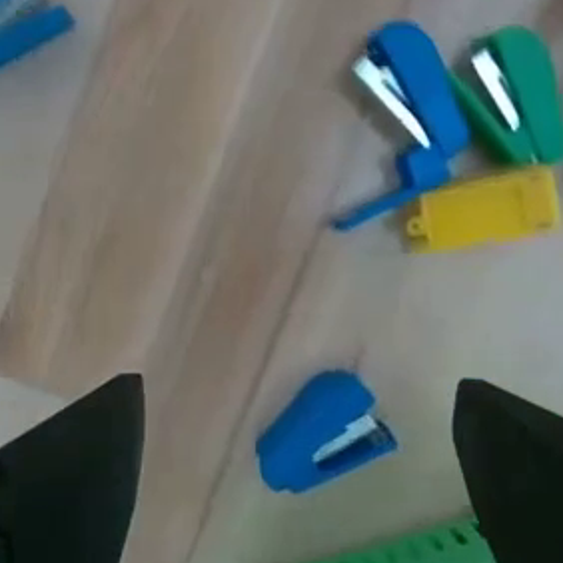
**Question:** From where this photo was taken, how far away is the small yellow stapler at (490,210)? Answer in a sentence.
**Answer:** Looking through the camera, the small yellow stapler at (490,210) is about 17.2 cm away.

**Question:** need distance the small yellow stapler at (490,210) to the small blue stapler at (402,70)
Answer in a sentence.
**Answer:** Taking depth into account, the small yellow stapler at (490,210) and the small blue stapler at (402,70) are 4.3 cm apart.

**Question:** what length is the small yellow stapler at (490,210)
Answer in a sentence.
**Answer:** The actual length of the small yellow stapler at (490,210) is close to 3.9 cm.

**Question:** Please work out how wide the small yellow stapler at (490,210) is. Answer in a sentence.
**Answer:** The breadth of the small yellow stapler at (490,210) is about 1.7 cm.

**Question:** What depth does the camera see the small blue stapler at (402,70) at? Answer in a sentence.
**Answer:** Along the camera's viewing axis, the small blue stapler at (402,70) is 16.9 cm out.

